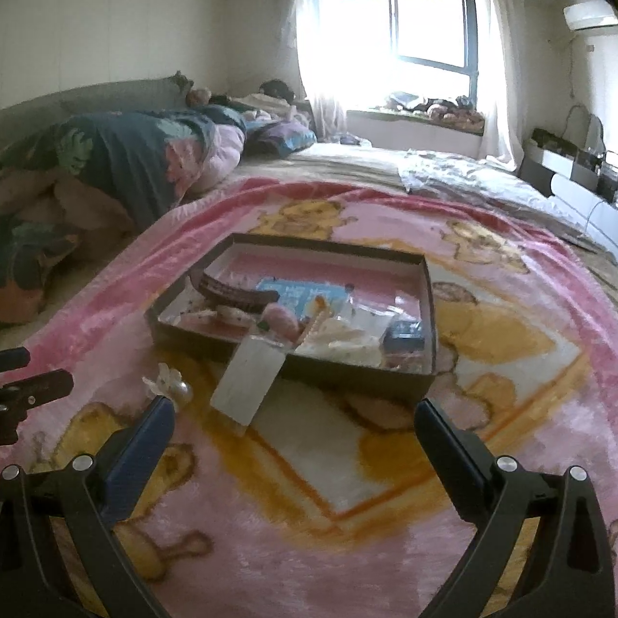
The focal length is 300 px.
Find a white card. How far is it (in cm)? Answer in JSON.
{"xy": [248, 384], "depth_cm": 24.0}
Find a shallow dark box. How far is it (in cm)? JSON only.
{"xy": [430, 309], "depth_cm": 30.2}
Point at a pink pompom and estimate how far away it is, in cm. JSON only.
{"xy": [279, 319], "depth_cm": 29.6}
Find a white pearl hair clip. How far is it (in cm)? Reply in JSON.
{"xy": [168, 382], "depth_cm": 24.3}
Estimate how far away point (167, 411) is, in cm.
10.3
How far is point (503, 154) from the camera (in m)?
1.826
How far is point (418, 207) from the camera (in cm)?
61.2
